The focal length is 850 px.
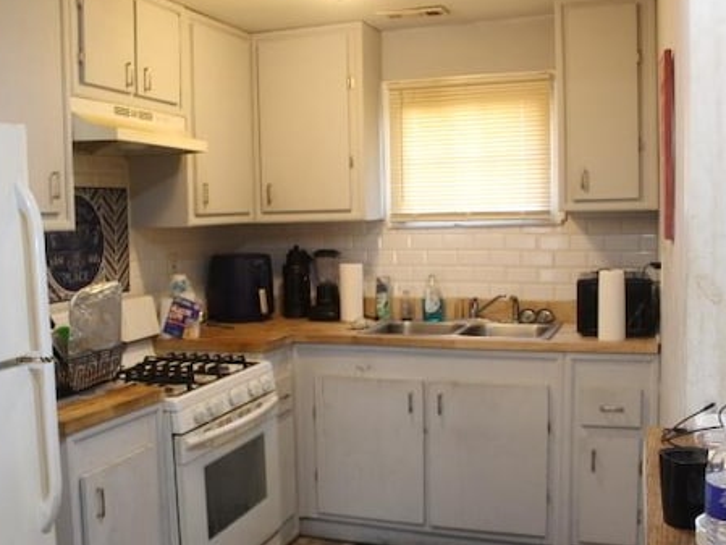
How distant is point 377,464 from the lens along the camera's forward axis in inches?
142

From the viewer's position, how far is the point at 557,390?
133 inches

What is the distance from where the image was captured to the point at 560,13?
141 inches

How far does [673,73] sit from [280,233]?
7.70 ft

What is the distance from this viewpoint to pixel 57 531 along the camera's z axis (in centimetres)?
231

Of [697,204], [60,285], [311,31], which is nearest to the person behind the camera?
[697,204]

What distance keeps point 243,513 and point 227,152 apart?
159 cm

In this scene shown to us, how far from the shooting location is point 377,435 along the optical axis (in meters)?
3.60

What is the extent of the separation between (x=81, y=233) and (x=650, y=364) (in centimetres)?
224

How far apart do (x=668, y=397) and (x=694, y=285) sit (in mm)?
800

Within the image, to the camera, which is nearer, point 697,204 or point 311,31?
point 697,204

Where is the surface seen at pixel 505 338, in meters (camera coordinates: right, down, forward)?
(0.58, 0.27, 3.47)

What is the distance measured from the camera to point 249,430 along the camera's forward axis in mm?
3152

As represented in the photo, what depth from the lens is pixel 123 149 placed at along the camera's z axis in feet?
10.8

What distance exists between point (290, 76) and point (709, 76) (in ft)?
7.97

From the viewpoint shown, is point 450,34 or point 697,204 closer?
point 697,204

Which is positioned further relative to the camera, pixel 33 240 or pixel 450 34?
pixel 450 34

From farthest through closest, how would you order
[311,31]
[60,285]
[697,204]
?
[311,31] → [60,285] → [697,204]

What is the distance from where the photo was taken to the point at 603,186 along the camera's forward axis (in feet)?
11.7

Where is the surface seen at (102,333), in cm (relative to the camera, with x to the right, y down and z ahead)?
(-84, 20, 272)

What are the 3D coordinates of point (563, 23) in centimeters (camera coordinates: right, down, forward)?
(83, -103, 359)

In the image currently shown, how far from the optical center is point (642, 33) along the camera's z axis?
3.50 metres

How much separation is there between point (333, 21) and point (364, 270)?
1.18 meters
